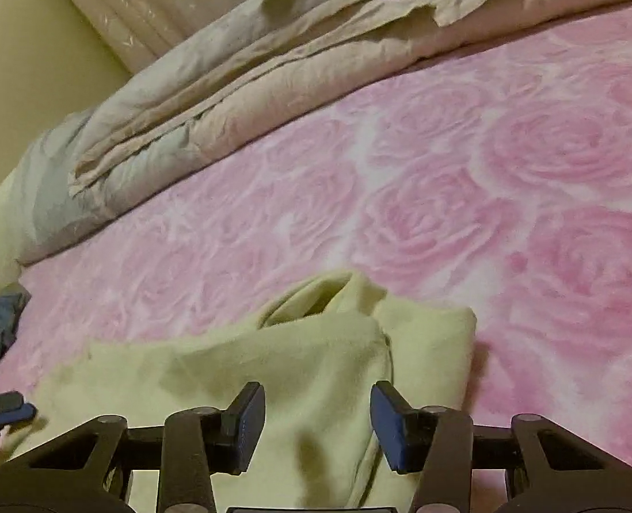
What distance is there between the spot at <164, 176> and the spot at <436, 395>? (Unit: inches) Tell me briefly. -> The distance from the spot at <164, 176> to the spot at <436, 395> is 25.8 in.
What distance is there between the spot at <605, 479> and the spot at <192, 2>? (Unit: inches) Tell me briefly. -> The distance from the spot at <605, 479> to the spot at <192, 2> is 81.5 in.
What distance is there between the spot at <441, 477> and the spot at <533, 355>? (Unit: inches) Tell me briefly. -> The distance from the spot at <441, 477> to the spot at <533, 355> is 5.2 in.
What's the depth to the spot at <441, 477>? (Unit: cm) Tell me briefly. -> Looking through the camera, the spot at <441, 477> is about 6.5 cm away.
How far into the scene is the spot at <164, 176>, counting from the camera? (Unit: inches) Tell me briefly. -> The spot at <164, 176> lies at roughly 27.4 in from the camera.
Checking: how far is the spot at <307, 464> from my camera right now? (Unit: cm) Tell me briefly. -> Measured from the camera, the spot at <307, 464> is 15.5 cm away.
